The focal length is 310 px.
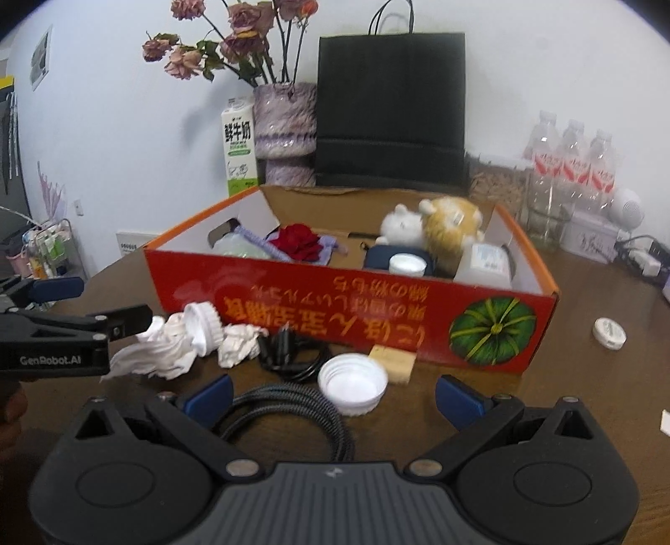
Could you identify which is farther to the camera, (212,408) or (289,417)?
(289,417)

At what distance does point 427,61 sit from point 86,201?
1495 mm

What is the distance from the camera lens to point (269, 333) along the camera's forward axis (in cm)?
24.7

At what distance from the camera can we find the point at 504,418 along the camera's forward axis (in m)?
0.073

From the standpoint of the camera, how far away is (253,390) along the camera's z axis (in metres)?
0.193

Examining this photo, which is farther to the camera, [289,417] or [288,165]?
[288,165]

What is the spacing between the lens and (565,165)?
405mm

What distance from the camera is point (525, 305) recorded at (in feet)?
0.560

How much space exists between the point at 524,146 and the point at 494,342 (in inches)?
19.51

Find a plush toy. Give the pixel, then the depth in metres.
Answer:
[435, 228], 0.266 metres

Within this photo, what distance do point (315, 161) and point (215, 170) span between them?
0.386 metres

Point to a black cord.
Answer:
[289,356]

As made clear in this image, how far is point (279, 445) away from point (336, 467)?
126mm

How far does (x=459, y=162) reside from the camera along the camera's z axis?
43.2cm

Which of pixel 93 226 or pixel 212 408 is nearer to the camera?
pixel 212 408

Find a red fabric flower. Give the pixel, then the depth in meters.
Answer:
[299,241], 0.338 meters

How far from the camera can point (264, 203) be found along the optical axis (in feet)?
1.402

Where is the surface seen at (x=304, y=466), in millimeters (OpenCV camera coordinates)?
(-6, 33, 57)

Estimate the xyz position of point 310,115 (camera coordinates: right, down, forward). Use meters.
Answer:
(-0.048, -0.352, 0.510)

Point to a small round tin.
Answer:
(609, 333)

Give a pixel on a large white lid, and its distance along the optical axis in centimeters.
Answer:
[352, 384], 18.7 centimeters

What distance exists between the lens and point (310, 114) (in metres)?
0.509

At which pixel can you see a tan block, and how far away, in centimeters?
(396, 362), 20.6 centimeters
